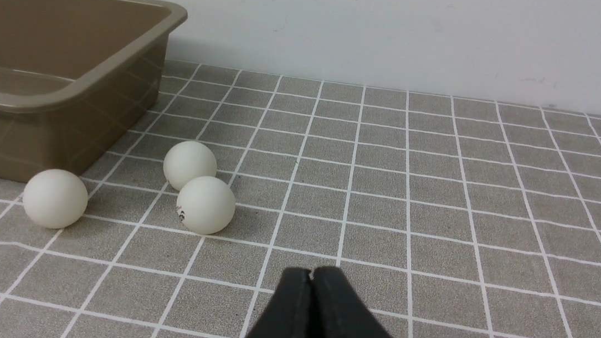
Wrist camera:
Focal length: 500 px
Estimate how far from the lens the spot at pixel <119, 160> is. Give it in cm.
~42.1 cm.

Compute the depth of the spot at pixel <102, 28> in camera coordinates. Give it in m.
~0.486 m.

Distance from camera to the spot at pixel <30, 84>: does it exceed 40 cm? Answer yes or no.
Yes.

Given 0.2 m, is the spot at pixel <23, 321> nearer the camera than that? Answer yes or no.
No.

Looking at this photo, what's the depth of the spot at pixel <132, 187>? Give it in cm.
~39.3 cm.

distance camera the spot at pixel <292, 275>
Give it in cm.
~11.0 cm.

